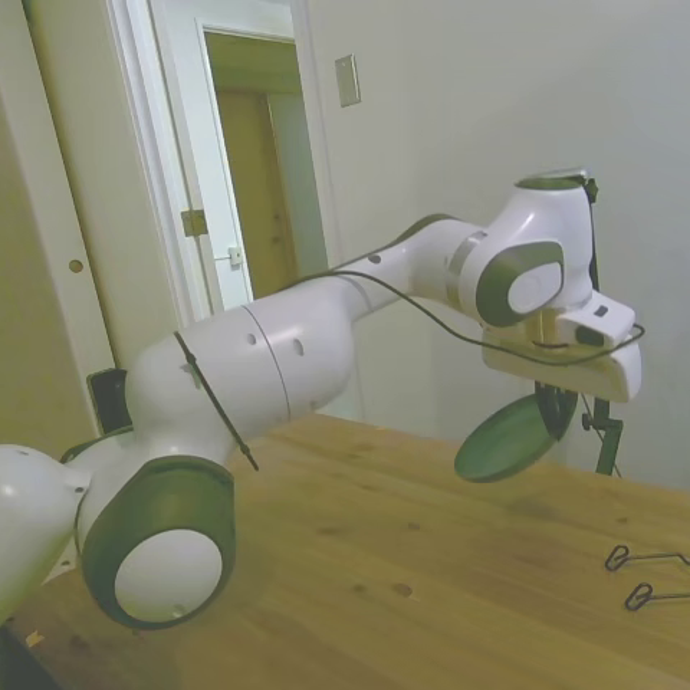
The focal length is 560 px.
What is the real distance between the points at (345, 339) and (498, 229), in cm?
20.3
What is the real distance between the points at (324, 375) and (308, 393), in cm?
1.9
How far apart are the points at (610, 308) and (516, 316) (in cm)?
14.1
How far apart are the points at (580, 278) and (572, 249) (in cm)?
4.0
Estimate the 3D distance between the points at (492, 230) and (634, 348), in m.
0.213
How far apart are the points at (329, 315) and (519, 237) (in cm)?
21.3
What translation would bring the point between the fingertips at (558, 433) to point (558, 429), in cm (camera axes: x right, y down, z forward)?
-0.6, -0.8, -1.8
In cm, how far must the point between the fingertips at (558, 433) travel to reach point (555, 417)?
2.9
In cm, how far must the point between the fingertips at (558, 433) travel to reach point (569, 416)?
3.7
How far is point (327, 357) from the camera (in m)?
0.456
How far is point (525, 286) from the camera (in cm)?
54.7
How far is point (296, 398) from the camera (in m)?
0.451
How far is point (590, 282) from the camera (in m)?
0.623
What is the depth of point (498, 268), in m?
0.536
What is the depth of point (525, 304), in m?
0.556
